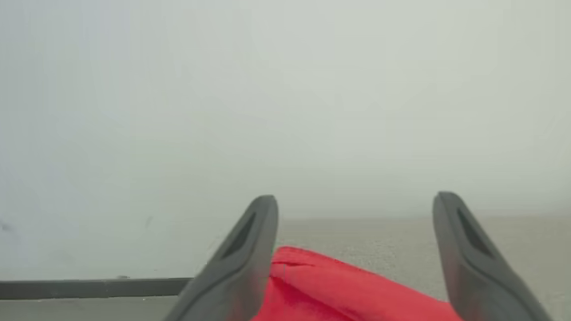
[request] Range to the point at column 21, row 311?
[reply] Maybe 0.877 m.
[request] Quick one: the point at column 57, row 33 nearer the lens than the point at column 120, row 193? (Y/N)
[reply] Y.
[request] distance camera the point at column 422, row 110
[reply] That's 0.758 m.
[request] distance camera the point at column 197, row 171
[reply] About 0.808 m from the camera.
